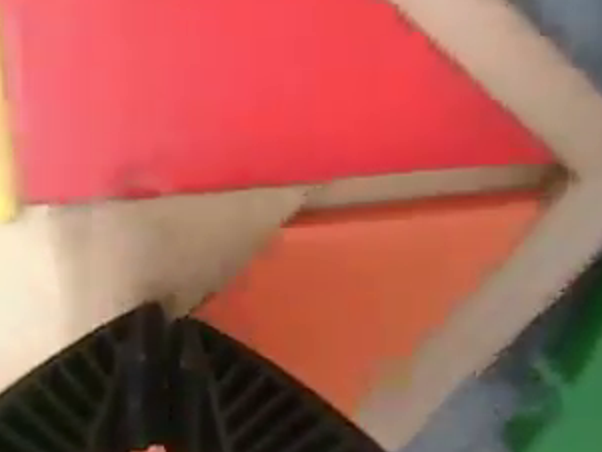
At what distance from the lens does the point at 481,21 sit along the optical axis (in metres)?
0.11

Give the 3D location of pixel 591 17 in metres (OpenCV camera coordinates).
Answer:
(0.038, -0.028, 0.124)

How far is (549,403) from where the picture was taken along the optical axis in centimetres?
13.6

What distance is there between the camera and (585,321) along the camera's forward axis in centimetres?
13.6

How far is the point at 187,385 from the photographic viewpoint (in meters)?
0.11

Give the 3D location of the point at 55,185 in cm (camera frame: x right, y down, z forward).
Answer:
(-3.2, -0.5, 11.6)

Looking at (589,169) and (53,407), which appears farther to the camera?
(589,169)

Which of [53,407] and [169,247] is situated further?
[169,247]

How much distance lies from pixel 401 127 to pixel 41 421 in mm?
57

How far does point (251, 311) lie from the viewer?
0.13m

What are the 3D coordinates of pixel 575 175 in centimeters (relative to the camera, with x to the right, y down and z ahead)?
(3.5, -0.7, 12.3)

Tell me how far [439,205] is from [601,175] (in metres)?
0.02

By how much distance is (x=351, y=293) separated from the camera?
12.6cm

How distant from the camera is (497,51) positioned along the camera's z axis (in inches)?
4.56

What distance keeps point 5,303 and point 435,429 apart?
0.218 ft

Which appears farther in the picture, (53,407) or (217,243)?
(217,243)

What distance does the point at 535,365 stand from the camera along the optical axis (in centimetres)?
14.1

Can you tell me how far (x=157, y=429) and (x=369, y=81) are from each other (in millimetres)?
52

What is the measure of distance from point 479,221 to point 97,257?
0.170 feet

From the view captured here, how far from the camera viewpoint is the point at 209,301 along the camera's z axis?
4.95 inches

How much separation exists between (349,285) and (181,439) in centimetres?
3.0
